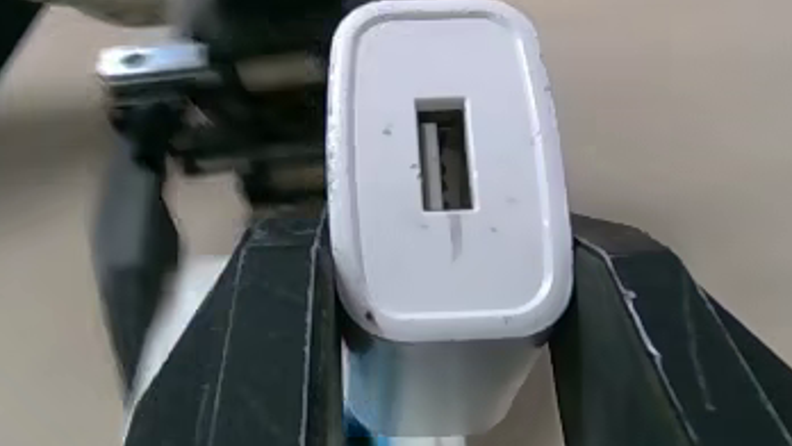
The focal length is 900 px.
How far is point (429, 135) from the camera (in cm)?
9.2
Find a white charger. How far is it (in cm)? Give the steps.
Pixel: (447, 169)
Edge pixels: (330, 224), (568, 207)
Span in the image = sqrt((568 - 330)**2 + (224 - 207)**2) = 239 px
Actual span ~ 2.3 cm
Distance = focal length * actual span / span in the image = 900 * 2.3 / 239 = 8.7 cm
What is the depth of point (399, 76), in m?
0.09
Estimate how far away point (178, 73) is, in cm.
20.7
